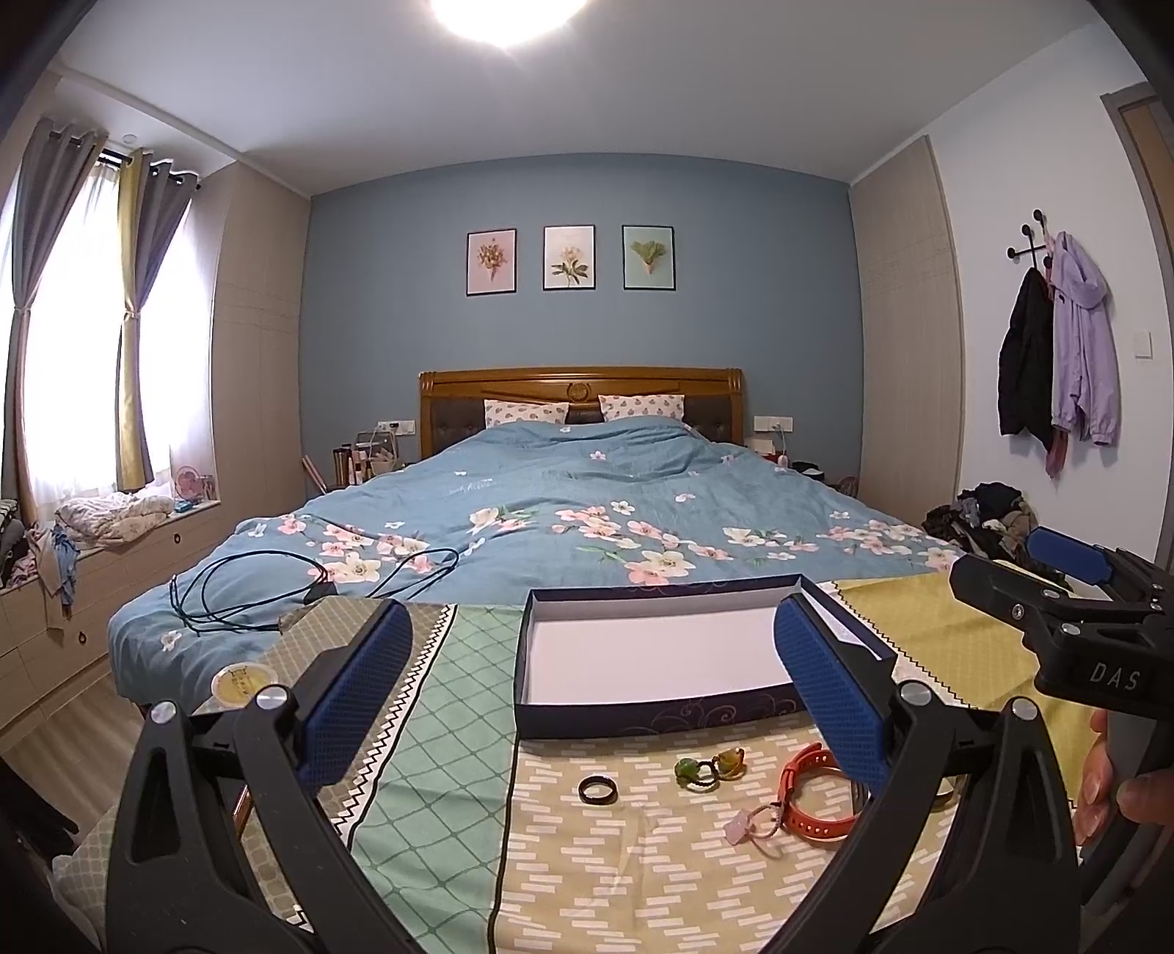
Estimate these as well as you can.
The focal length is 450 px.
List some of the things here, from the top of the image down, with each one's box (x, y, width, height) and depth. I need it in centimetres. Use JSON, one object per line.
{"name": "framed flower picture", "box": [543, 225, 53, 65], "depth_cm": 237.1}
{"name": "framed flower picture", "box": [623, 225, 52, 66], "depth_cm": 237.5}
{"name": "framed flower picture", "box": [467, 229, 50, 67], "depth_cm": 238.1}
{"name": "blue floral duvet", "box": [109, 418, 846, 292], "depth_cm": 103.5}
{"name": "red belt", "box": [778, 743, 79, 97], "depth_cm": 22.0}

